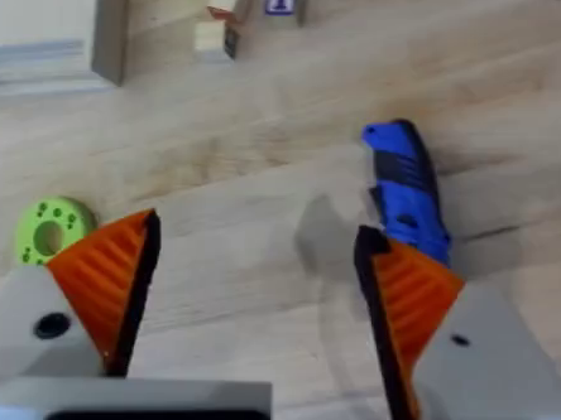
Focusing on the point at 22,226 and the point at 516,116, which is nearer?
the point at 516,116

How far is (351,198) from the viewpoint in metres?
0.432

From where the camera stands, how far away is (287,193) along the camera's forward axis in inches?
17.50

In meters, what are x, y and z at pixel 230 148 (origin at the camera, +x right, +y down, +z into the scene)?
(-0.050, -0.062, 0.459)

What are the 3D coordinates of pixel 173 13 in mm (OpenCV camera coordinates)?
(-114, -211, 485)

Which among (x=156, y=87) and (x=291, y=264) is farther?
(x=156, y=87)

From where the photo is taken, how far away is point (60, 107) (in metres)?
0.504

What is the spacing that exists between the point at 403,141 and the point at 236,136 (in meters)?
0.161

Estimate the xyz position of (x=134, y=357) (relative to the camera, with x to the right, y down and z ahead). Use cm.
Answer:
(-14.9, 15.0, 46.3)

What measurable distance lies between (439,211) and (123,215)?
308 mm

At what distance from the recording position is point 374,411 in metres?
0.414

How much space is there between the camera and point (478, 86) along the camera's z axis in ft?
1.372

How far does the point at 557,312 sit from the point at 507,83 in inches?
7.75

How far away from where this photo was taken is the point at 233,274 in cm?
44.9

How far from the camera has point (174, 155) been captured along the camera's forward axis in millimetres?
471

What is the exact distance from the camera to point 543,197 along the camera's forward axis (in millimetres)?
401

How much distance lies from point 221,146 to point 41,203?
20.4cm

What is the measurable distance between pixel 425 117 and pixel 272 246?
183 millimetres

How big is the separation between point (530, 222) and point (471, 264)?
58 millimetres

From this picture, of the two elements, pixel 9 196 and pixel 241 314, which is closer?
pixel 241 314

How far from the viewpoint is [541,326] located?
394mm
